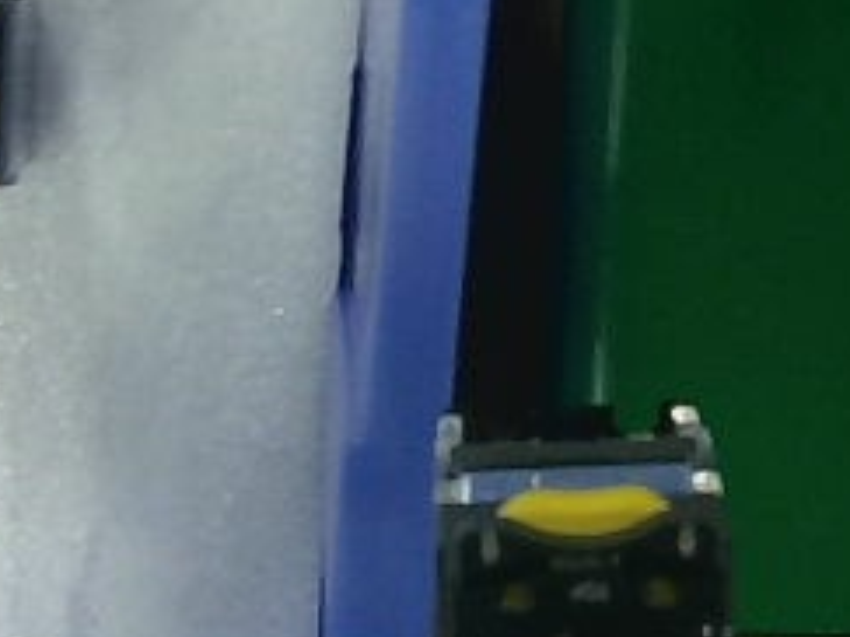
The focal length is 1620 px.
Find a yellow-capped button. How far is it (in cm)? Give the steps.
Position in the image: (564, 512)
Edge pixels: (498, 512), (666, 512)
Span in pixels = 666 - 498 = 168 px
Actual span ≈ 1.7 cm
Depth = focal length × actual span / span in pixels = 1620 × 1.7 / 168 = 16.4 cm
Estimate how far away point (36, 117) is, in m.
0.317
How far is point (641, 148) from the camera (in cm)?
28.8
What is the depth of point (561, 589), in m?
0.159
